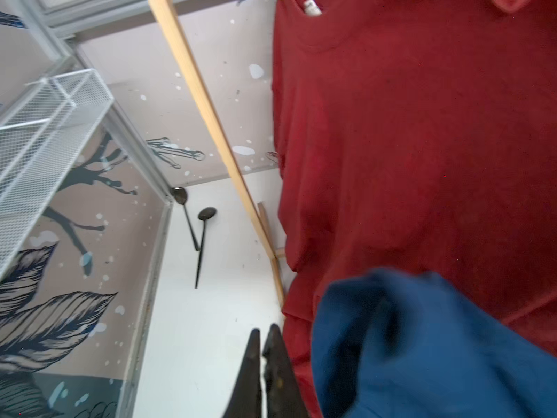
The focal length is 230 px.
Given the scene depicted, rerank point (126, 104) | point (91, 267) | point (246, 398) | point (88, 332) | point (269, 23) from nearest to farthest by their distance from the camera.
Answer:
1. point (246, 398)
2. point (88, 332)
3. point (91, 267)
4. point (269, 23)
5. point (126, 104)

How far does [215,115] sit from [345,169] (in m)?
0.143

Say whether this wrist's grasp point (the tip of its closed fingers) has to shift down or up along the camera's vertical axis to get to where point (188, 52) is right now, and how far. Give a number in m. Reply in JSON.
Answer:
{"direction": "up", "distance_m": 0.172}

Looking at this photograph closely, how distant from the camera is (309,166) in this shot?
0.874ft

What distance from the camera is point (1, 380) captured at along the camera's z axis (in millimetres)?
273

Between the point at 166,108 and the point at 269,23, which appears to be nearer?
the point at 269,23

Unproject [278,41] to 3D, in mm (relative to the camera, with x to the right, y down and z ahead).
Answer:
(-1, -221, 327)

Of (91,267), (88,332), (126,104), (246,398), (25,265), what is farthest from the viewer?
(126,104)

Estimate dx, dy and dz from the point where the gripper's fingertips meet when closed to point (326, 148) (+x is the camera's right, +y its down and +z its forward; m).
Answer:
(0.056, -0.107, 0.149)

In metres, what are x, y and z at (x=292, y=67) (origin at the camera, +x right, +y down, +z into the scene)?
(0.015, -0.151, 0.265)

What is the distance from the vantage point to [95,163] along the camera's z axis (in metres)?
0.472

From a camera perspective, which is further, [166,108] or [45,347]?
[166,108]

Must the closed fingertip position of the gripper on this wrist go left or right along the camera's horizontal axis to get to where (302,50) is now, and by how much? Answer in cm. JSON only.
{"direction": "right", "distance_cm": 3.0}

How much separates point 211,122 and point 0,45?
390mm

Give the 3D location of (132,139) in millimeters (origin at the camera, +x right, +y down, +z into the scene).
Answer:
(-376, -166, 570)

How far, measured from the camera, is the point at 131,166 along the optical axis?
1.923 ft

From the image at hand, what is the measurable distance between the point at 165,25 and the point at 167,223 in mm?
540

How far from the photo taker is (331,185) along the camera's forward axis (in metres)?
0.270

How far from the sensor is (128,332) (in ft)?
1.609

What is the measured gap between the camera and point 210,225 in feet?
1.946

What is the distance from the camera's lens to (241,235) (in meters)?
0.565

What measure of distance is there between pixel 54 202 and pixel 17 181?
129 mm

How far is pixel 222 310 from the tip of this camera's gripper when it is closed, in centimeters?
41.5

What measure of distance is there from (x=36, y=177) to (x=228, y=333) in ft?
1.236

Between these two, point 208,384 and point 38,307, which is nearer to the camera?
point 38,307

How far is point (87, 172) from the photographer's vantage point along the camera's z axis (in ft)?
1.480

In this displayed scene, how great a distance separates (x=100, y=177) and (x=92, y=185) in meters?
0.031
